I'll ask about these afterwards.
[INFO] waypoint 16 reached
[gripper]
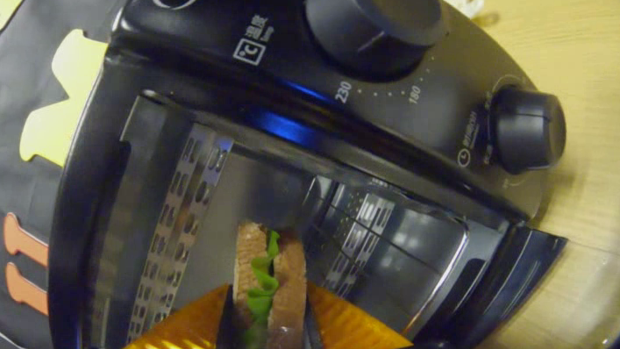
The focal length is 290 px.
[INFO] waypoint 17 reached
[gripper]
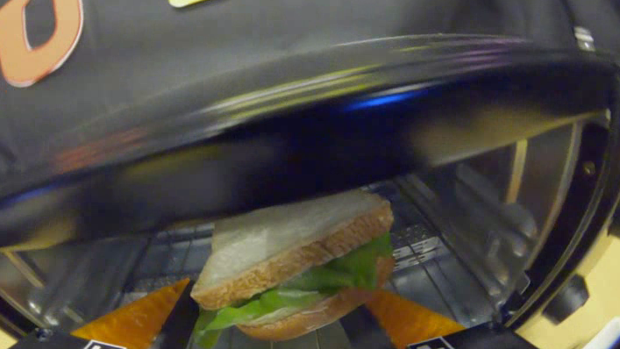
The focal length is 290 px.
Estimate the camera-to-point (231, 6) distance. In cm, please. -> approximately 39.1 cm
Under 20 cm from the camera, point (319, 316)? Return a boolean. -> true
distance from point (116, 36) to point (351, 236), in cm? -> approximately 54.7 cm
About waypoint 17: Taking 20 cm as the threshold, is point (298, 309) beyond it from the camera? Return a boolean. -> false
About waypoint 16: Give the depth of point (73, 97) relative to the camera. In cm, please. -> approximately 41.4 cm
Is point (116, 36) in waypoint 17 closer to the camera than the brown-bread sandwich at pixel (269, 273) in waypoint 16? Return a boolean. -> false
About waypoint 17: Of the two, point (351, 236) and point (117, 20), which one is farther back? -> point (117, 20)
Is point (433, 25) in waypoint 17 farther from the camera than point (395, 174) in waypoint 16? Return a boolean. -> true
